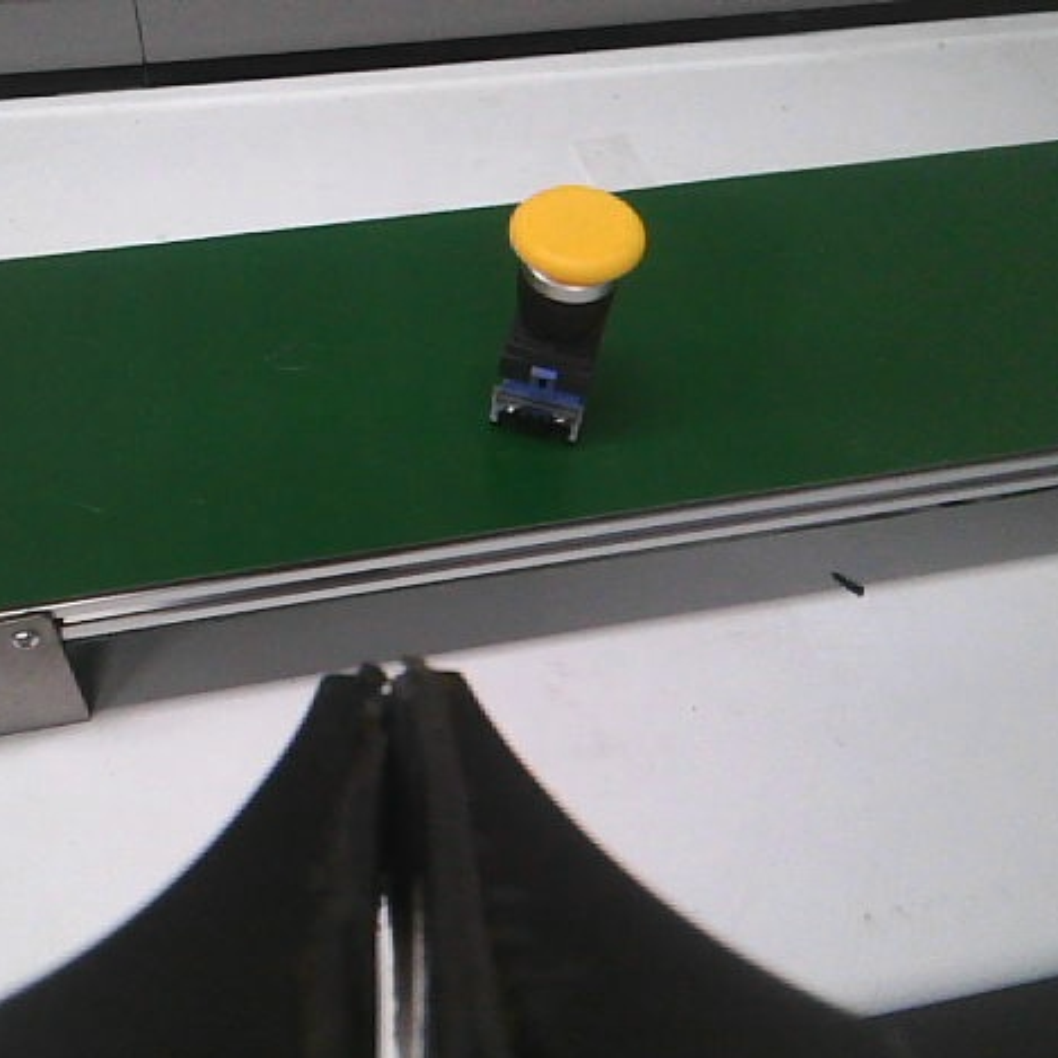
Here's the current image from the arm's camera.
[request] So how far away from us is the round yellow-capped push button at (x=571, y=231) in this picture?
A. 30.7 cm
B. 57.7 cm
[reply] A
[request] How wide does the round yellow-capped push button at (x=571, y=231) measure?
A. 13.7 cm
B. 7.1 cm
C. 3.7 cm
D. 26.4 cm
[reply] C
